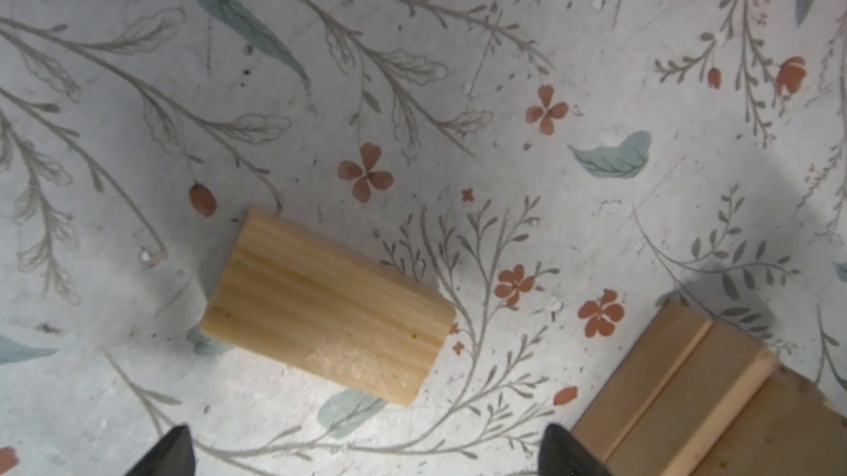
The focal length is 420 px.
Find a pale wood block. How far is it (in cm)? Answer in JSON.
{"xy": [308, 304], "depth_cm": 10.4}
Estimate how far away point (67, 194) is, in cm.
10.0
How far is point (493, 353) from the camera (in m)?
0.136
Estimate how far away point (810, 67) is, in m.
0.138
